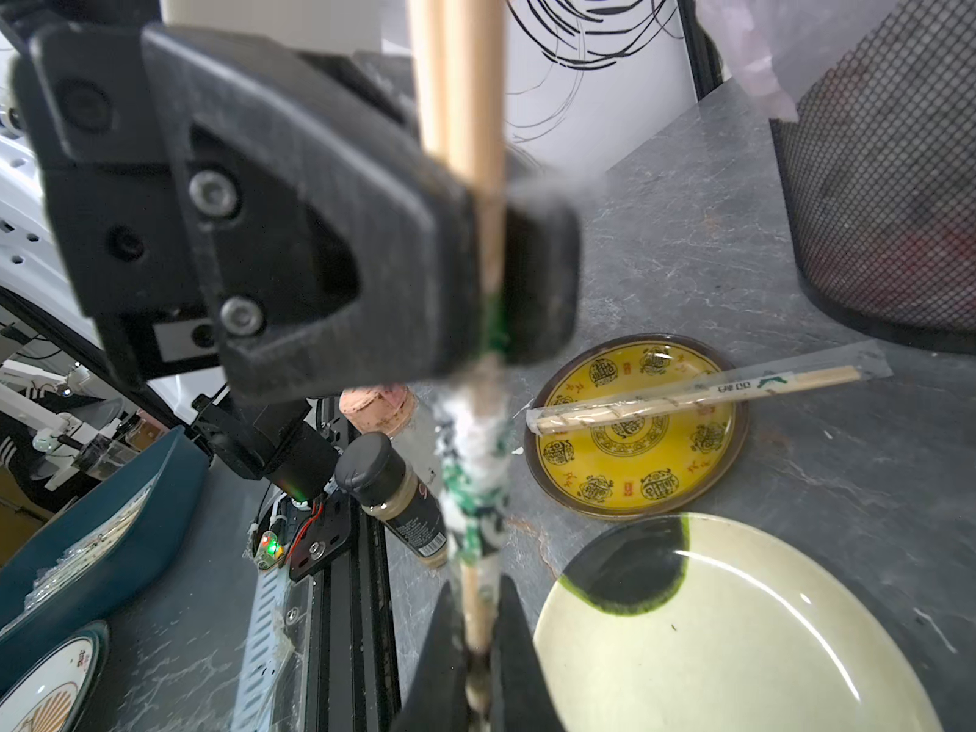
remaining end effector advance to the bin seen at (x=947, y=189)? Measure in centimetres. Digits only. 12.8
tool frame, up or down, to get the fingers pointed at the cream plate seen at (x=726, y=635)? down
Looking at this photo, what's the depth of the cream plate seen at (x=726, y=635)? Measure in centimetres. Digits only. 18.9
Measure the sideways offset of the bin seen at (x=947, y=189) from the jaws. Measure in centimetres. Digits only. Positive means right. +20.2
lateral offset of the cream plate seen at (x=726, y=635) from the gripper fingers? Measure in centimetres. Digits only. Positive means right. +11.5
